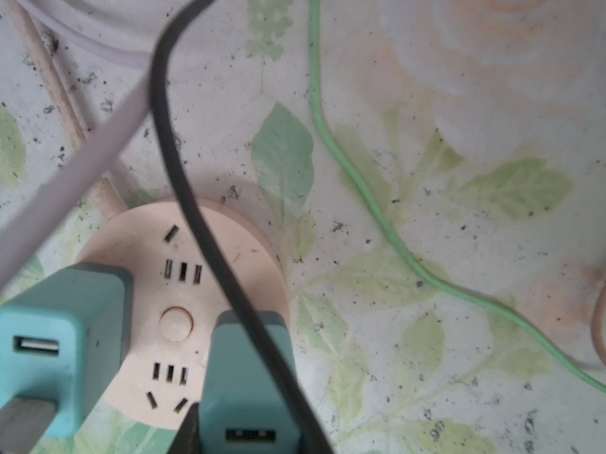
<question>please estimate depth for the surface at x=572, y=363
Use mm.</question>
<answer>Somewhere near 190 mm.</answer>
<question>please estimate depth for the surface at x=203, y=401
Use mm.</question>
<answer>Somewhere near 69 mm.</answer>
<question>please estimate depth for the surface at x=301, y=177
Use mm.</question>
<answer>Somewhere near 153 mm.</answer>
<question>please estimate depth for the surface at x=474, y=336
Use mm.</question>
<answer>Somewhere near 179 mm.</answer>
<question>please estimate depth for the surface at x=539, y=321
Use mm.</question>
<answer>Somewhere near 184 mm.</answer>
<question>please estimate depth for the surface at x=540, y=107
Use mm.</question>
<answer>Somewhere near 167 mm.</answer>
